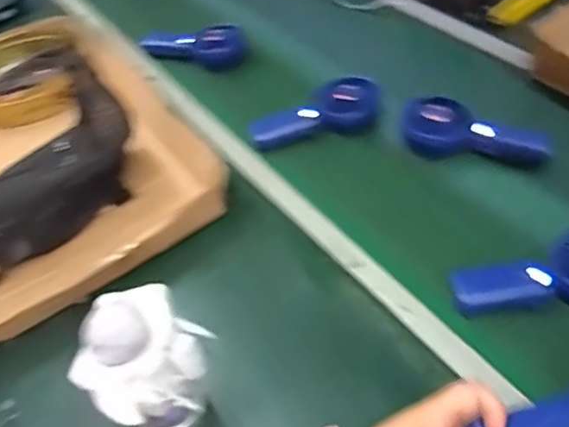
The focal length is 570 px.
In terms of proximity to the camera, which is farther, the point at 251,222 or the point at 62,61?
the point at 62,61

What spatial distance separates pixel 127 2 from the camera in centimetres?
117.1

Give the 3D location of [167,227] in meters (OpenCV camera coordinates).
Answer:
(-0.124, 0.015, 0.614)

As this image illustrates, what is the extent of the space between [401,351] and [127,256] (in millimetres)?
295

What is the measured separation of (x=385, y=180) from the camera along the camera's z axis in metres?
0.744

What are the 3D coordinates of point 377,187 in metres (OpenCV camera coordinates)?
(0.123, -0.034, 0.747)

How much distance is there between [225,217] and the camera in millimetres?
665

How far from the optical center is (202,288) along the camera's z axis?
0.609m

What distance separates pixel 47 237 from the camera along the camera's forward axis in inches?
25.79

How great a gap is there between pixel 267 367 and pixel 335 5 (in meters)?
0.694

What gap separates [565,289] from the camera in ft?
1.706

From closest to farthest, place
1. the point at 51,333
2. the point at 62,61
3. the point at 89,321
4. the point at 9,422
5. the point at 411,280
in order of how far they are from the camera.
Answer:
the point at 89,321, the point at 9,422, the point at 51,333, the point at 411,280, the point at 62,61

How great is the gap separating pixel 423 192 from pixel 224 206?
10.20 inches

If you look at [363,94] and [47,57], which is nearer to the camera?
[363,94]

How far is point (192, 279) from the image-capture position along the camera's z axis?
621 millimetres

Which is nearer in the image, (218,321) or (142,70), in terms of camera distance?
(218,321)

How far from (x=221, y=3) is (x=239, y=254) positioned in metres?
0.667

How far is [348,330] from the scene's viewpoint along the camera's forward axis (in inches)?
21.52

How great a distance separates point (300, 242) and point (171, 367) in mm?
225

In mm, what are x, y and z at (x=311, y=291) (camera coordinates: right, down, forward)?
(27, 79, 577)

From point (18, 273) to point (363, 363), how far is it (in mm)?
396

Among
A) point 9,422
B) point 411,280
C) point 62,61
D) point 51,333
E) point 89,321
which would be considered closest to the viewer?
point 89,321

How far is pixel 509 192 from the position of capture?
690 mm
